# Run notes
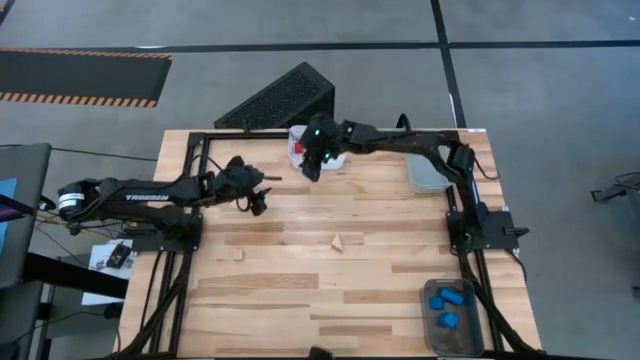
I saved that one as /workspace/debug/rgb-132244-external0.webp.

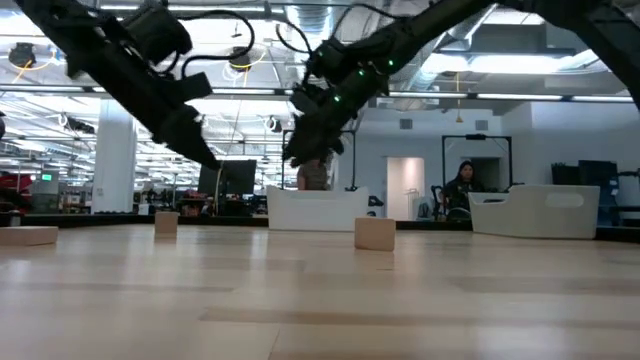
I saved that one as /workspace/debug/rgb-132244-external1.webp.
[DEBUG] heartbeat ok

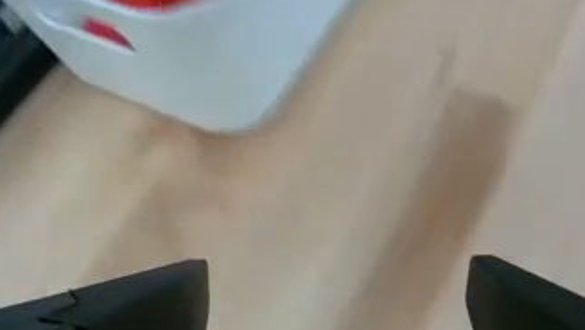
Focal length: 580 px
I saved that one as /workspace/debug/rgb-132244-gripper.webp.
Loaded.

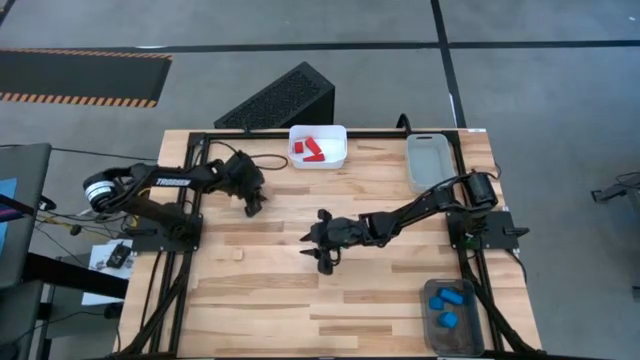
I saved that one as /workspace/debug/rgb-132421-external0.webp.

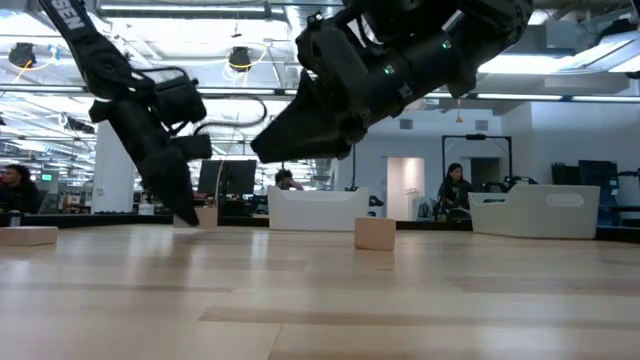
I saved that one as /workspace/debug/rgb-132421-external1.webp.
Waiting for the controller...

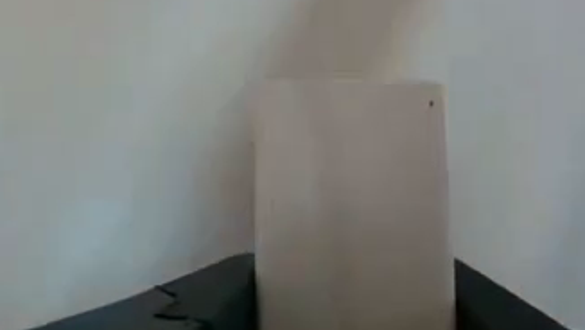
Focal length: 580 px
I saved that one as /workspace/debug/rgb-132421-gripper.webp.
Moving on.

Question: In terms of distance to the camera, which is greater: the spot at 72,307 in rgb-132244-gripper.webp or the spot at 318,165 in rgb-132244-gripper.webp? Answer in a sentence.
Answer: The spot at 318,165 in rgb-132244-gripper.webp is deeper.

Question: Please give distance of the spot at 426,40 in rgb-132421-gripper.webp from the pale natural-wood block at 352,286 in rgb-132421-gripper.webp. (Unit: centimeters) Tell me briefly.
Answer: About 5.9 centimetres, straight-line.

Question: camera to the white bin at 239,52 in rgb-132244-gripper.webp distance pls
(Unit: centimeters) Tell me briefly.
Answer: About 22.2 centimetres.

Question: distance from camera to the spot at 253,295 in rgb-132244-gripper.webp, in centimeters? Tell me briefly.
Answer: 22.1 centimetres from the camera.

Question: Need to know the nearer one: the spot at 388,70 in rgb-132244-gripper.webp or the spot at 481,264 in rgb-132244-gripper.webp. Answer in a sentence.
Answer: Pretty sure it's the spot at 481,264 in rgb-132244-gripper.webp.

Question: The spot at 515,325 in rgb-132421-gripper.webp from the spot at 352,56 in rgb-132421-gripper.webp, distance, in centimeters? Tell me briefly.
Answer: ~7.2 centimetres

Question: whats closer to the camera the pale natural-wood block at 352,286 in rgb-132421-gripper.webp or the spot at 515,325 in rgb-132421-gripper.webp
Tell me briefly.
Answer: The spot at 515,325 in rgb-132421-gripper.webp, I think.

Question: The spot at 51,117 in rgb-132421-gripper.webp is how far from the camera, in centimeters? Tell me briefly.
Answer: Somewhere near 11.9 centimetres.

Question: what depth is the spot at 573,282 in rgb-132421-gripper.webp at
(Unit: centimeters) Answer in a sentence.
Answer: The camera is 12.1 centimetres from the spot at 573,282 in rgb-132421-gripper.webp.

